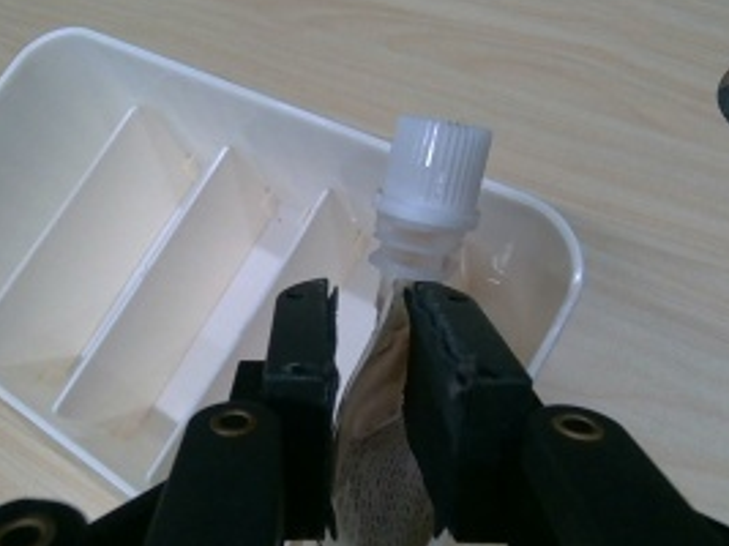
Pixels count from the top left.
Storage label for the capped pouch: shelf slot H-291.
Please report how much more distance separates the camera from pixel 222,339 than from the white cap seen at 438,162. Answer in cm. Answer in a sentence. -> I'd say 16.6 centimetres.
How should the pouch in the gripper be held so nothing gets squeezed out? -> Grip it gently just below the spout and keep the cap screwed on tight.
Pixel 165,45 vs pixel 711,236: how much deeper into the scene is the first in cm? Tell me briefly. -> Looks like 8.9 centimetres.
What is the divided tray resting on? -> It is resting on a surface with a light wood-grain look.
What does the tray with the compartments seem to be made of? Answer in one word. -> Plastic
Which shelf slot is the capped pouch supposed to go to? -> It should go to shelf slot H-291.
